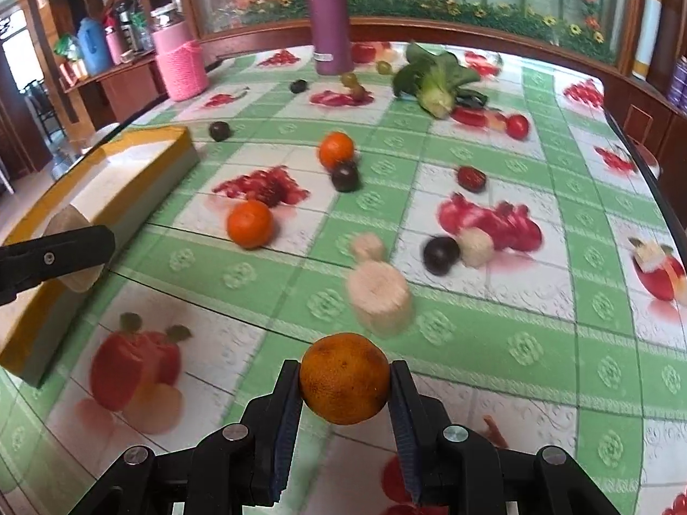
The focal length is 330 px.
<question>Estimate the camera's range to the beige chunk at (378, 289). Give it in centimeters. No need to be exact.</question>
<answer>The camera is 18cm from the beige chunk at (378, 289).</answer>
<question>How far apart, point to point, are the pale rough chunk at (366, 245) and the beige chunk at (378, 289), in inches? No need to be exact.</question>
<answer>The distance is about 2in.</answer>
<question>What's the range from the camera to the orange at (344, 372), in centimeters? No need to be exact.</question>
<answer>Somewhere near 10cm.</answer>
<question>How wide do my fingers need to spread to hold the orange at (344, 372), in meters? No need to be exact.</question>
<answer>It measures about 0.03m.</answer>
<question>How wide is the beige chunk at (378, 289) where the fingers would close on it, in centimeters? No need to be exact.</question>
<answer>Best guess: 3cm.</answer>
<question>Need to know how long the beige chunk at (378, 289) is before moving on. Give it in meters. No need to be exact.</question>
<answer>About 0.04m.</answer>
